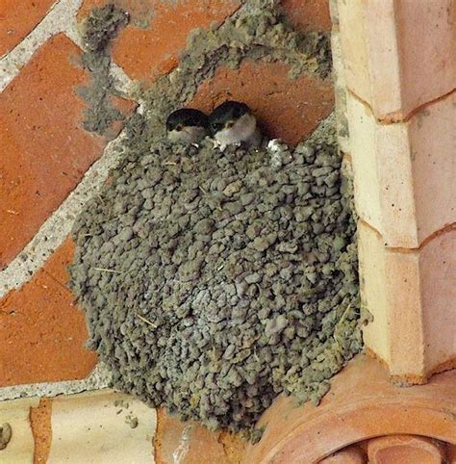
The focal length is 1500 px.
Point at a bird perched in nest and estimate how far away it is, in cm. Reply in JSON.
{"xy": [234, 125], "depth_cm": 86.0}
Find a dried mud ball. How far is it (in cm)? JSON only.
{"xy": [221, 274], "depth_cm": 84.0}
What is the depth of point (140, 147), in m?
0.899
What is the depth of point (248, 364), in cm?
84.1
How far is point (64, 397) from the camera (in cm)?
92.2
